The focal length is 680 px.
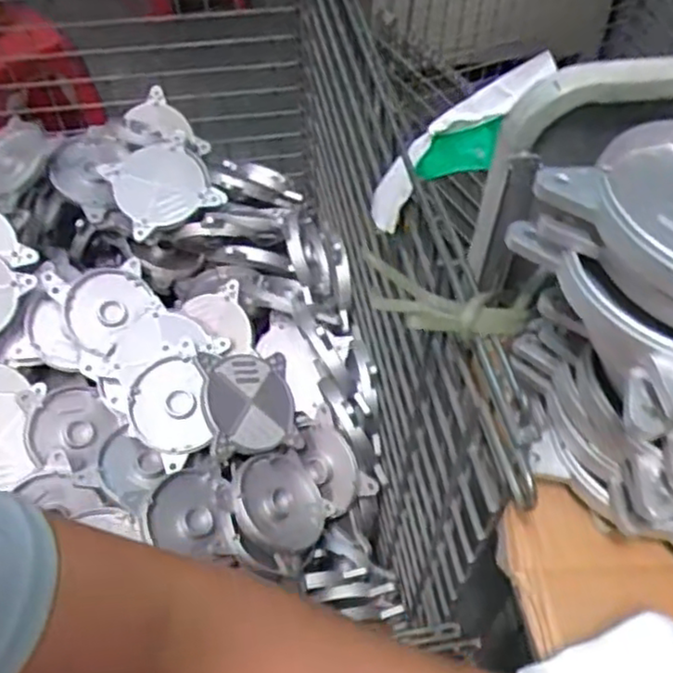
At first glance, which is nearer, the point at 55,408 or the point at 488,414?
the point at 488,414

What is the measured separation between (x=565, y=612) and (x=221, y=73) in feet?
3.406

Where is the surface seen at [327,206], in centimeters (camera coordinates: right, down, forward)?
(-1.7, -24.7, 129.3)

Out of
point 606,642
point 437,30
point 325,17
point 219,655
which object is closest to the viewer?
point 219,655

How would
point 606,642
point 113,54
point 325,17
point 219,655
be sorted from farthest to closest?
point 113,54 → point 325,17 → point 606,642 → point 219,655

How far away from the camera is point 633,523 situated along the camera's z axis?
42.3cm

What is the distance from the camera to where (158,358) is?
964 millimetres

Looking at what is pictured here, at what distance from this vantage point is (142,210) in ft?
3.396

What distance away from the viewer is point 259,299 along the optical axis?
967 mm

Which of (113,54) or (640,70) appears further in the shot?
(113,54)

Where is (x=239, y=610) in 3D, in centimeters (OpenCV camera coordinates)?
(-5.0, 14.1, 35.1)

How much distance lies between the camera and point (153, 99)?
1.193m

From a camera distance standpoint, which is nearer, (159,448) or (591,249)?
(591,249)

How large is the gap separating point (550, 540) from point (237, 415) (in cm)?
51.4

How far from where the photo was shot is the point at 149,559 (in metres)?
0.351

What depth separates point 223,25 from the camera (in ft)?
3.689

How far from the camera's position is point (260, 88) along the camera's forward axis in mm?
1209

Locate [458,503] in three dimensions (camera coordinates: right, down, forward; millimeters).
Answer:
(105, 145, 591)

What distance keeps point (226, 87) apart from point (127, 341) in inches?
19.75

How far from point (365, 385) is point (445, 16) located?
1.220 metres

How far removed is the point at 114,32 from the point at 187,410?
1.931 ft

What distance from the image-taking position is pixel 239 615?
0.349 m

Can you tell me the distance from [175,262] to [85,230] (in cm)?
14.6
